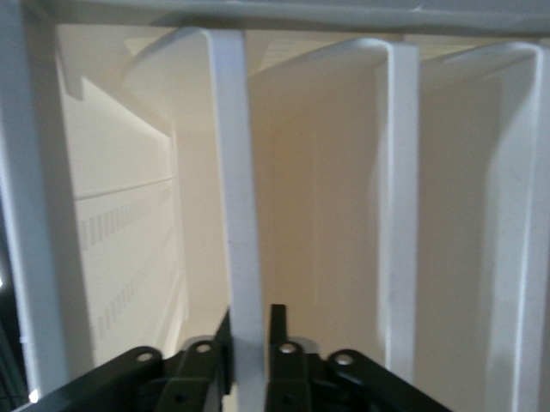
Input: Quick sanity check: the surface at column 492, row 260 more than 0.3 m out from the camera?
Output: no
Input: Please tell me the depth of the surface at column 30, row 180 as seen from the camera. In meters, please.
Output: 0.103 m
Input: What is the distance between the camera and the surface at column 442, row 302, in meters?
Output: 0.199 m
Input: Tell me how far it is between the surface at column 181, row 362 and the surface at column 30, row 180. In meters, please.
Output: 0.075 m
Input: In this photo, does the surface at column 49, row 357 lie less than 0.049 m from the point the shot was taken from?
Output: no
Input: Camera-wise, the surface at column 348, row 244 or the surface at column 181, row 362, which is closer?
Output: the surface at column 181, row 362
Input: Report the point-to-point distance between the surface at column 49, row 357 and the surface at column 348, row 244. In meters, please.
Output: 0.146 m
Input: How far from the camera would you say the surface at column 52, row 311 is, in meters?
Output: 0.108 m
